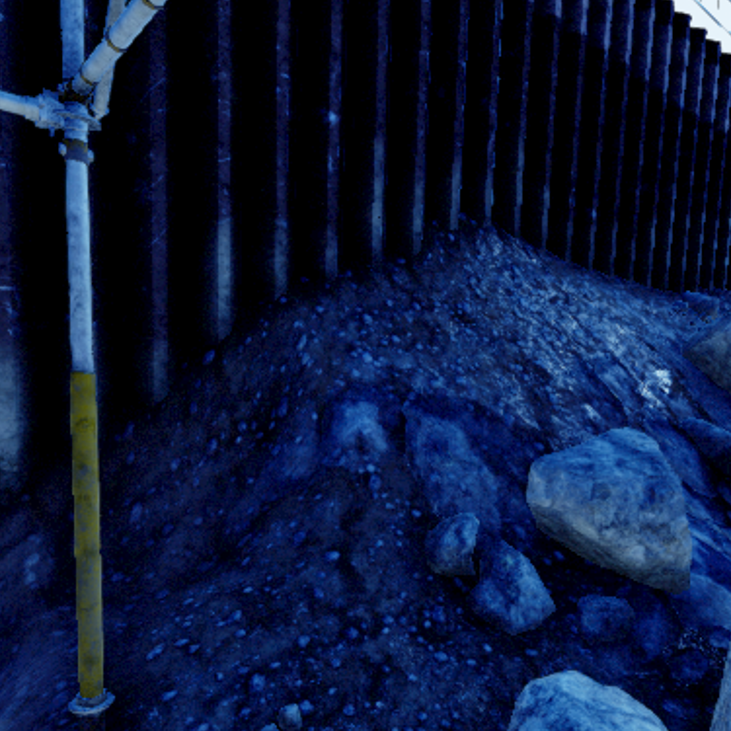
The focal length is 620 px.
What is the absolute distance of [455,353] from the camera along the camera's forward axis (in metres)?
5.59

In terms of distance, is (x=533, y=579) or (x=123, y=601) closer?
(x=533, y=579)

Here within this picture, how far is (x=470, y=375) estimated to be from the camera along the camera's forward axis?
17.8ft

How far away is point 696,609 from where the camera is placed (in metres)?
3.36

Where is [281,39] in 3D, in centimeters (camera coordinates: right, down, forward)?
(-63, -263, 582)

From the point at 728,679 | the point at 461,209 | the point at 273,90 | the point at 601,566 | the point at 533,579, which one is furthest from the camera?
the point at 461,209

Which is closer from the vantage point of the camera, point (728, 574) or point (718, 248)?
point (728, 574)

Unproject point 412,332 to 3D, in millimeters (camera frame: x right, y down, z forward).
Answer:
(450, -265, 5707)

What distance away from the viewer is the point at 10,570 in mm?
4233

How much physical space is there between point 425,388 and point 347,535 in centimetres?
164

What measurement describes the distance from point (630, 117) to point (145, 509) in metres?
8.18

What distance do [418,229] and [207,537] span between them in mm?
3810

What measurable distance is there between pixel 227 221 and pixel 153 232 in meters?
0.60

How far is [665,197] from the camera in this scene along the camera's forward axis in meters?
9.46

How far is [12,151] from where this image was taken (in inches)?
188

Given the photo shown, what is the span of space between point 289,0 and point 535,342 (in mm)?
3546

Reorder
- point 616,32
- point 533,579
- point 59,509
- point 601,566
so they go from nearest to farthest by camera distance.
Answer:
1. point 533,579
2. point 601,566
3. point 59,509
4. point 616,32

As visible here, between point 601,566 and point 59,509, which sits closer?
point 601,566

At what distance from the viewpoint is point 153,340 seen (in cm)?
518

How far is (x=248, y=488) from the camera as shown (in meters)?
4.59

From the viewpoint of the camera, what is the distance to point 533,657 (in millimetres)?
3167

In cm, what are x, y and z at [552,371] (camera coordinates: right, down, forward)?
(177, 7, 572)

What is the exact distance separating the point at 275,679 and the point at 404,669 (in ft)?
2.14
